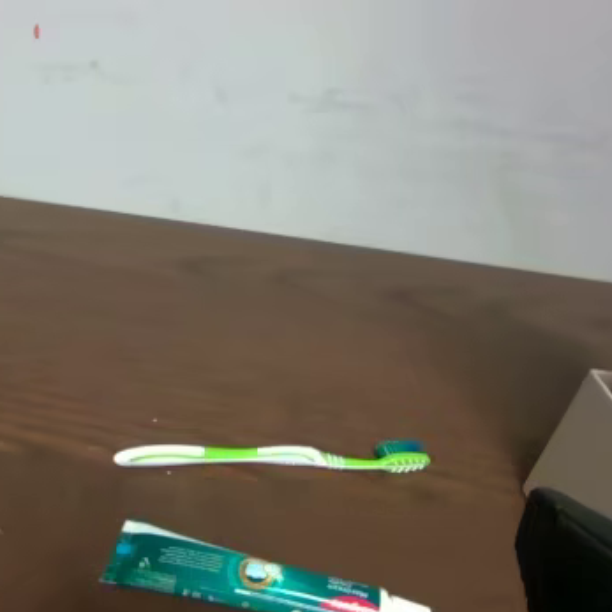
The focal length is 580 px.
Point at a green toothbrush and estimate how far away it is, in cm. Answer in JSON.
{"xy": [399, 457], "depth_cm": 34.9}
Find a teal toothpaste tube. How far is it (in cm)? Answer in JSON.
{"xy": [168, 563], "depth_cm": 26.0}
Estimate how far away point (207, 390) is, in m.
0.384
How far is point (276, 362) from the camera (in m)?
0.423
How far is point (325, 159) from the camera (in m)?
0.569
